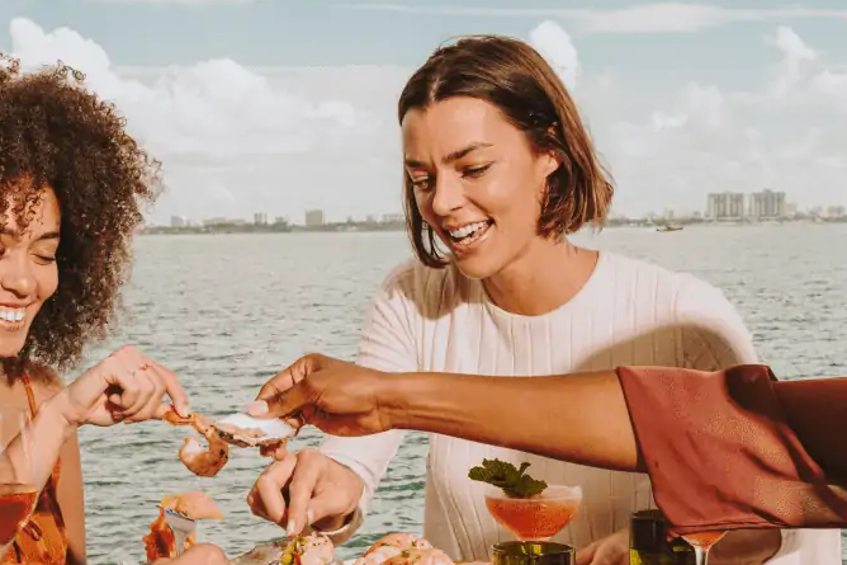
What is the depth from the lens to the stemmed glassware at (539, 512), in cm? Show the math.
Edge pixels: (485, 505), (581, 499)
True size parallel to the image plane ≈ 14.7 cm
Apparent size = √((581 − 485)² + (505 − 499)²) = 96 px
Focal length ≈ 1490 px
Depth = focal length × true size / apparent size = 1490 × 14.7 / 96 = 228.2 cm
